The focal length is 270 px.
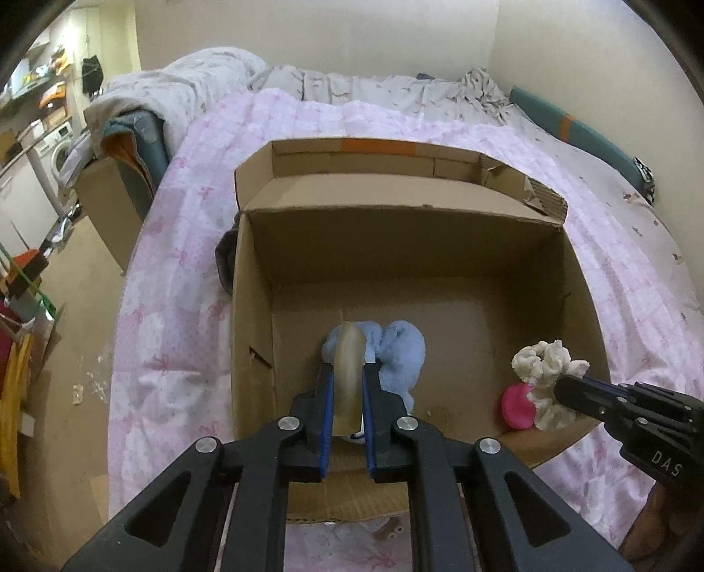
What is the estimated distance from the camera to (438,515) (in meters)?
0.043

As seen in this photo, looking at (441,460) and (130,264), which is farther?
(130,264)

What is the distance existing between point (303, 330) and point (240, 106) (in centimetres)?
61.4

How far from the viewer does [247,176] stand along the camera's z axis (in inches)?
7.08

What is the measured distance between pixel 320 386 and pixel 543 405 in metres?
0.147

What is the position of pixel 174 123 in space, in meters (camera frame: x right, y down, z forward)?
(-0.294, -0.297, 0.316)

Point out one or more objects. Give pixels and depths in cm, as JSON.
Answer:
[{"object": "pink quilted bedspread", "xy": [185, 247], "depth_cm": 28.6}, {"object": "open cardboard box", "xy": [247, 308], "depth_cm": 15.8}]

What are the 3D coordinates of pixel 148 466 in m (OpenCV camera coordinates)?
(-0.181, 0.151, 0.159)

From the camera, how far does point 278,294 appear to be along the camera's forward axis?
249 millimetres

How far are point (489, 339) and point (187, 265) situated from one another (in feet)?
1.132

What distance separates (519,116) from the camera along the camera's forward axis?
0.908 m

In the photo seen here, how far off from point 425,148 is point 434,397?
0.987 feet

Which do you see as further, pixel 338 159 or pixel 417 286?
pixel 338 159

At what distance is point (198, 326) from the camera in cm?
25.0

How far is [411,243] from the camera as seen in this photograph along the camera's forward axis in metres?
0.212

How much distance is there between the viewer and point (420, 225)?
0.191 meters

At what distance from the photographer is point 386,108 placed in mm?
701

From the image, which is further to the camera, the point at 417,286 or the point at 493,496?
the point at 417,286
